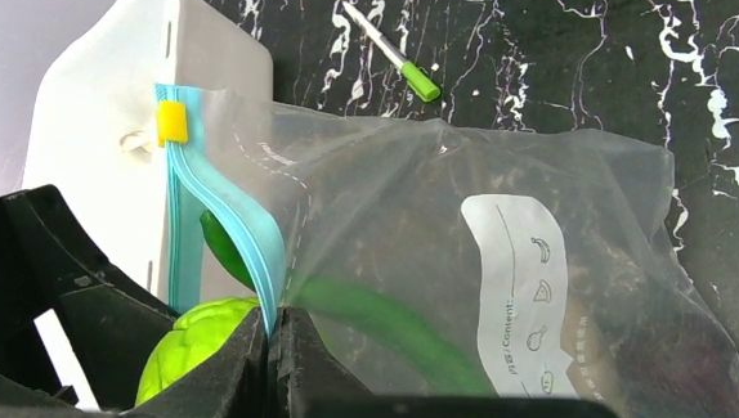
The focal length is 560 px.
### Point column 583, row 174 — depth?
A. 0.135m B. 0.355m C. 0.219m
B. 0.355m

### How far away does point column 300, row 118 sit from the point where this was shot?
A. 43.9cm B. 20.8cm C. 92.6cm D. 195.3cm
B. 20.8cm

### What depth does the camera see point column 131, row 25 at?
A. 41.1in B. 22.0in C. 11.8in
B. 22.0in

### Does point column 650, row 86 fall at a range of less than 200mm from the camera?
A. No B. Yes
A. No

